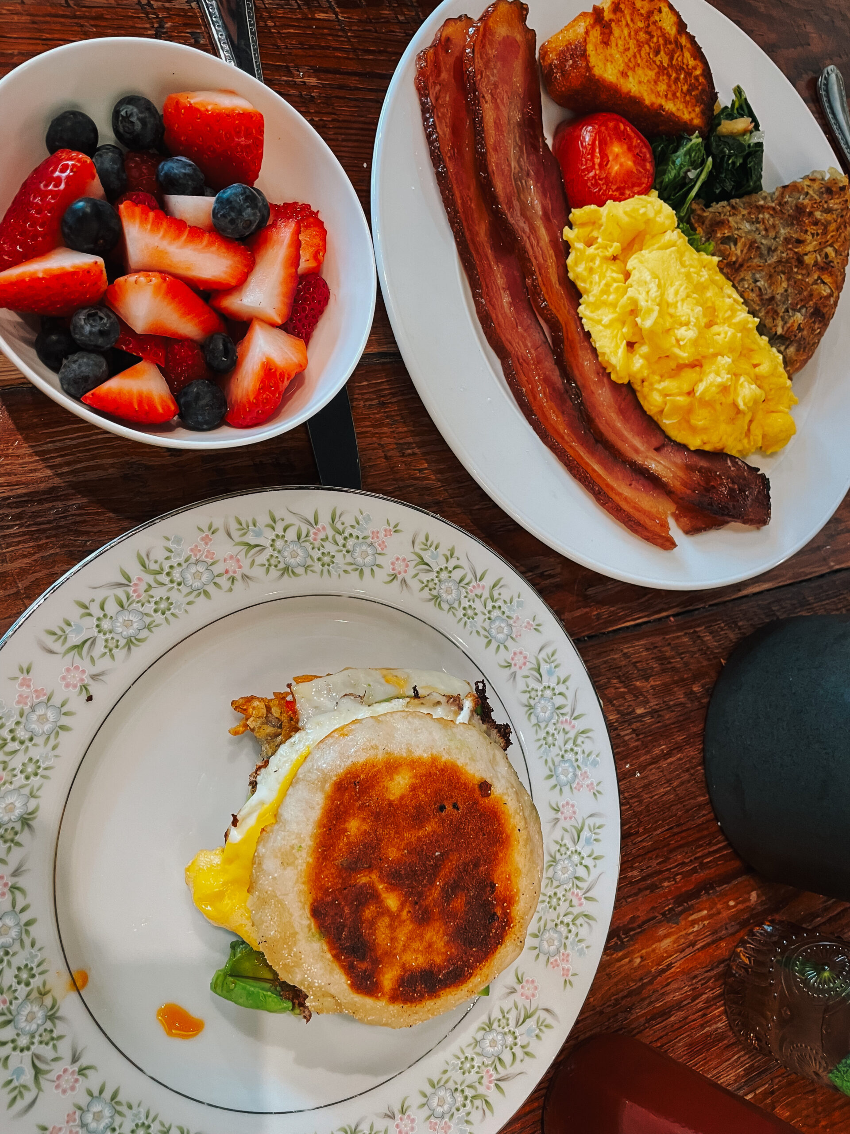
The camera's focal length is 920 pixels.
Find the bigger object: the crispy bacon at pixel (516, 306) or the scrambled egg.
The crispy bacon
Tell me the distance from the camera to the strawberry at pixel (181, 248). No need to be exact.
261 mm
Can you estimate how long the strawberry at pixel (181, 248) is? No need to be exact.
38 mm
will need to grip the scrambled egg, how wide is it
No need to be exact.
60 mm
